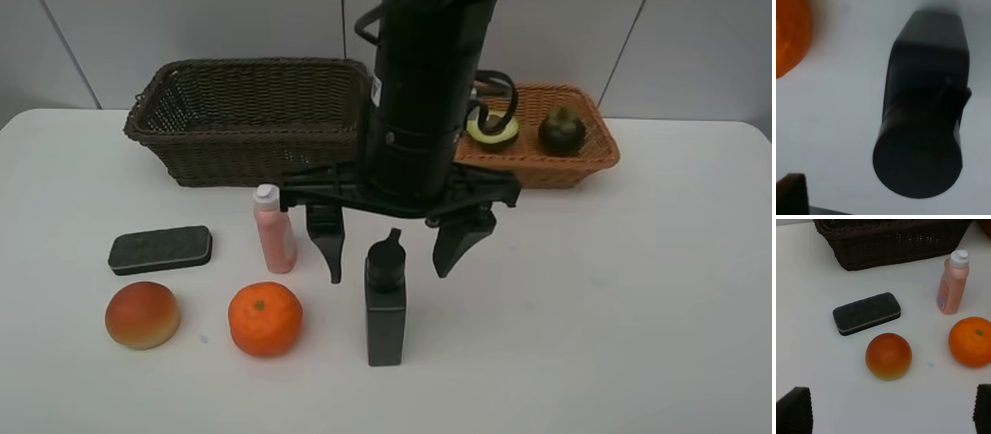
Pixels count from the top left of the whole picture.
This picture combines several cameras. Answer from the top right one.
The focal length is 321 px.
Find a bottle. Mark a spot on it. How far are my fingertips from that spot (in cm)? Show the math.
Where the fingertips would meet: pixel (915, 189), depth ≈ 12.0 cm
Bottle: pixel (922, 105), depth ≈ 12.1 cm
Ahead = object depth - fingertip depth = 12.1 - 12.0 = 0.1 cm
Right of the fingertips ≈ 0.3 cm
Down from the fingertips ≈ -3.1 cm
Distance = √(ahead² + right² + down²) = √(0.1² + 0.3² + (-3.1)²) = 3.1 cm
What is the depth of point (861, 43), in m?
0.24
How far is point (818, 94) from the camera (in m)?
0.26
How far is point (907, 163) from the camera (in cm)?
11.1
